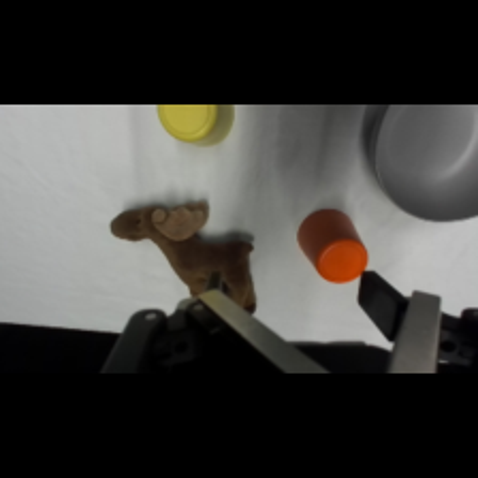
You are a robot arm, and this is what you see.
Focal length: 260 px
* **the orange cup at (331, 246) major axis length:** 9.3 cm
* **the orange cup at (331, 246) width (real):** 6.3 cm
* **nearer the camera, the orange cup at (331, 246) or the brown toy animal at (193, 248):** the orange cup
